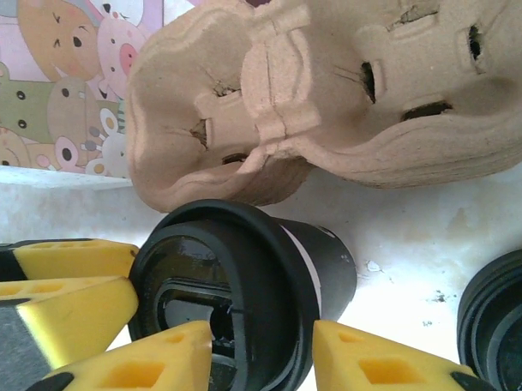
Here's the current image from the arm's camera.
**Question:** The black lid located at <496, 303> is on the left or the right of the end effector? Answer in JSON.
**Answer:** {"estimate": "right"}

**Question:** Is the arm lined up on the brown pulp cup carrier, give or take 0.037 m? Answer in JSON.
**Answer:** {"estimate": false}

**Question:** Along the gripper's pointing direction, would the black lid located at <496, 303> lie beyond a 0.03 m advance? Answer in JSON.
**Answer:** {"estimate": true}

**Question:** How much distance separates the camera from the brown pulp cup carrier (m)? Answer in JSON.
**Answer:** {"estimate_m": 0.16}

